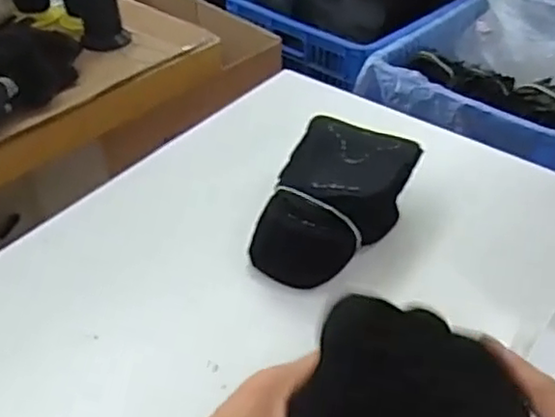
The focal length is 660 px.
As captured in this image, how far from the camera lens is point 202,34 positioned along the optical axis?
85.5cm

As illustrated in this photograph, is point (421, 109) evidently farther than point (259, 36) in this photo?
No

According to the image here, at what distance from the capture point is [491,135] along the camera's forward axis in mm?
1101

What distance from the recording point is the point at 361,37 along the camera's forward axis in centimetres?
139.6

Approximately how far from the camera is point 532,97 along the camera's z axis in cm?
113.6

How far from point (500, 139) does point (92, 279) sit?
77.8 cm

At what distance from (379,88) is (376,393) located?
0.93 m

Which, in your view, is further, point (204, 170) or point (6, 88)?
point (6, 88)

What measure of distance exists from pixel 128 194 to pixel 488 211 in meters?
0.38

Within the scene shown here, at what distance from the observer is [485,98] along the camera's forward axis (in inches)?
44.98

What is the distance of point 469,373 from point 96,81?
0.57 metres

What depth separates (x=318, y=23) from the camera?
1406mm

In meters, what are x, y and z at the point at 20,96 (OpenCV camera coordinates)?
(-0.260, -0.115, 0.694)

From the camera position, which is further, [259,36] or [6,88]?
[259,36]

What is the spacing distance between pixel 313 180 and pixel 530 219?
11.30 inches

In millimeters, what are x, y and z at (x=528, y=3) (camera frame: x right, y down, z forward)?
(543, -444, 1378)

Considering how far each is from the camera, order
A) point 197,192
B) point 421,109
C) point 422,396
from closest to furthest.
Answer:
point 422,396
point 197,192
point 421,109

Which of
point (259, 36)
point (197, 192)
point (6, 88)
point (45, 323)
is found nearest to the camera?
point (45, 323)

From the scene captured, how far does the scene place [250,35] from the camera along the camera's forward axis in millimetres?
1305

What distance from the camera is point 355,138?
0.59 metres

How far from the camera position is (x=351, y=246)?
1.777ft

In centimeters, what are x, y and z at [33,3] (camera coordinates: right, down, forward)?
(-30.9, -26.2, 86.6)

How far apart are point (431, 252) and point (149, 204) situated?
0.838 ft
